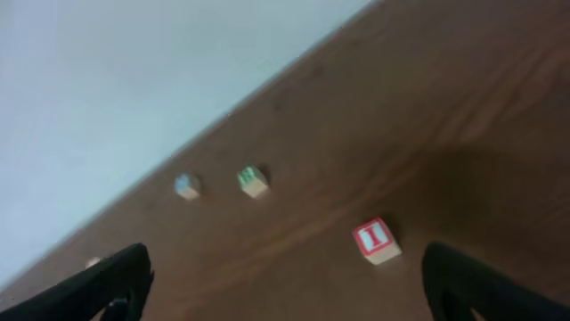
Q: If you had to nudge the pale wooden cube @ [187, 183] into the gripper's reach, which direction, left or right, in the camera frame would you nudge it?
A: Right
Q: Sweeping the block @ [378, 248] away from the pale wooden cube @ [187, 183] means moving it which way in the image, right or left?
A: Right
